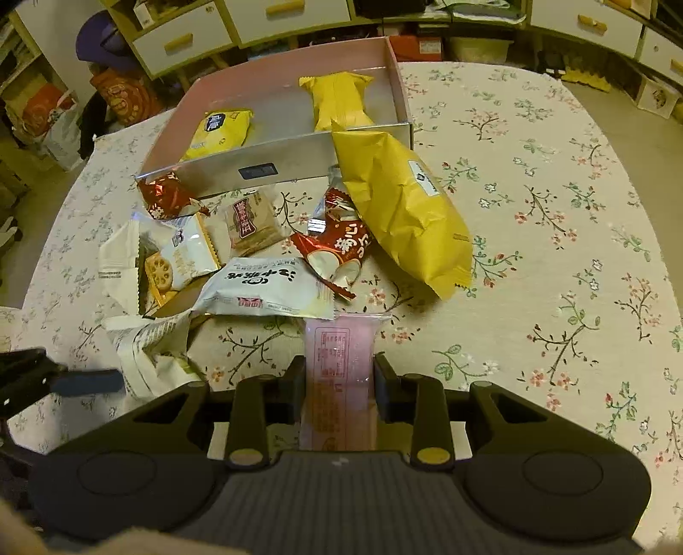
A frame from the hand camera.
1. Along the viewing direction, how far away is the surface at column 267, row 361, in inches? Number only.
7.7
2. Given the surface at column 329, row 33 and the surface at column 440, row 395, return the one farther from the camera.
surface at column 329, row 33
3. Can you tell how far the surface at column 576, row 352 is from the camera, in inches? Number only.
6.2
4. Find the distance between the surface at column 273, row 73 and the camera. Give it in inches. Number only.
13.0
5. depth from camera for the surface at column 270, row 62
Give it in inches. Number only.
12.4
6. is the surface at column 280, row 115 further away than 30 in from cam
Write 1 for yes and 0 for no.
0
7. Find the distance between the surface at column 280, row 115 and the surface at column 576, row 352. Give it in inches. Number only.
13.9
